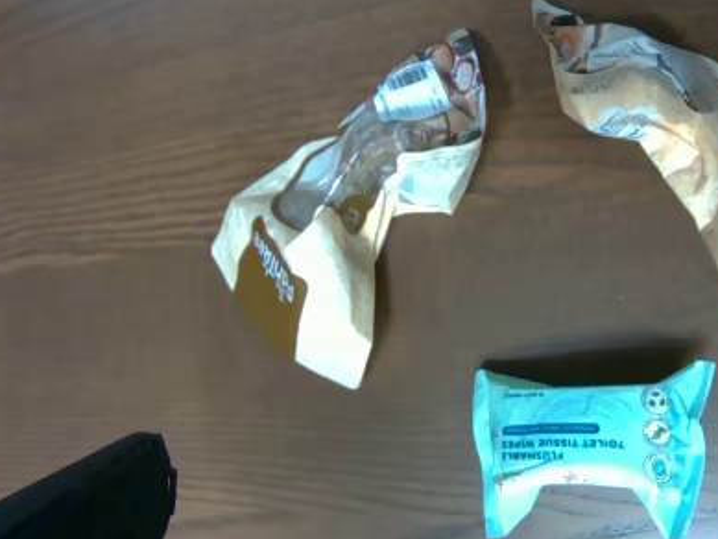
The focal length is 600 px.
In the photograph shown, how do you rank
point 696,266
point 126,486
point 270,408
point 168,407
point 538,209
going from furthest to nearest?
point 168,407 → point 270,408 → point 538,209 → point 696,266 → point 126,486

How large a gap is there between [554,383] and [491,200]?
0.369 ft

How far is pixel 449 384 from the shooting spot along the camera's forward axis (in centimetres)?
35.5

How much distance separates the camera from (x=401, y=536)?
36.1 cm

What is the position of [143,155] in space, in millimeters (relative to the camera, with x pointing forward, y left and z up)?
(476, 159, 85)

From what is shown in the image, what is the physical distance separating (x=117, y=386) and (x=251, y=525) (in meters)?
0.146

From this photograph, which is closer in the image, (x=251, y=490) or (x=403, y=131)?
(x=403, y=131)

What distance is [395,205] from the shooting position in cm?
36.7

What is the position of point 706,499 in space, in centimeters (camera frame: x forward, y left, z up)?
(28.7, -17.9, -11.9)

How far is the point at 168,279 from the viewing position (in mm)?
456

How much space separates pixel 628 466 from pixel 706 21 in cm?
24.2

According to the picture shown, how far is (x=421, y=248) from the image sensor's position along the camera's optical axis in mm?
369

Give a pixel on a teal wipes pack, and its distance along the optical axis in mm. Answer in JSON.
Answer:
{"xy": [595, 445], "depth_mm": 271}

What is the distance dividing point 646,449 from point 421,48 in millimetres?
271

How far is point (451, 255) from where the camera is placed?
0.360m

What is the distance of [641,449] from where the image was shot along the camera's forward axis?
26.2cm

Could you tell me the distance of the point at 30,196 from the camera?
1.727ft

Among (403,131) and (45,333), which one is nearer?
(403,131)
